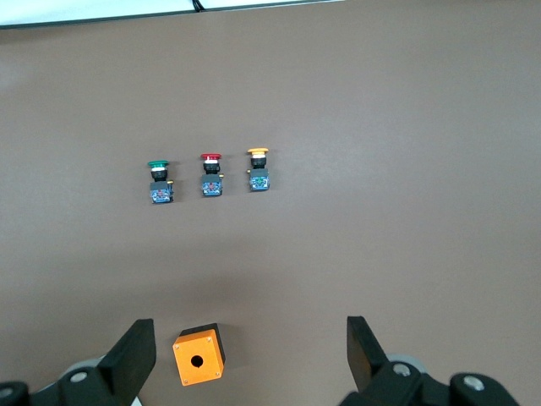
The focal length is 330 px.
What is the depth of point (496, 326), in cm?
64.9
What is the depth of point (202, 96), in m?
0.62
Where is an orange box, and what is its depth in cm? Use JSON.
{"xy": [198, 348], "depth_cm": 57.9}
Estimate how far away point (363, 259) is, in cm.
64.0
